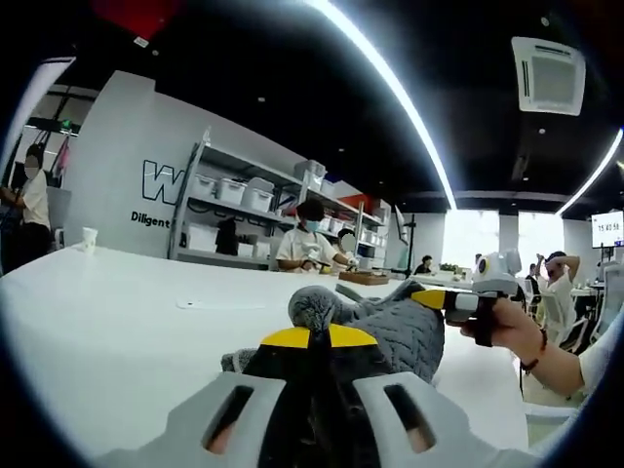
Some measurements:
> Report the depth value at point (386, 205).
Around 5.11 metres
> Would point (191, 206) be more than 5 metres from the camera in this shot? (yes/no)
No
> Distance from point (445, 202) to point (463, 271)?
Around 2.54 metres
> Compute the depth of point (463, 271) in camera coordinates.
Around 2.93 metres
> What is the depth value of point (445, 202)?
Around 4.76 metres
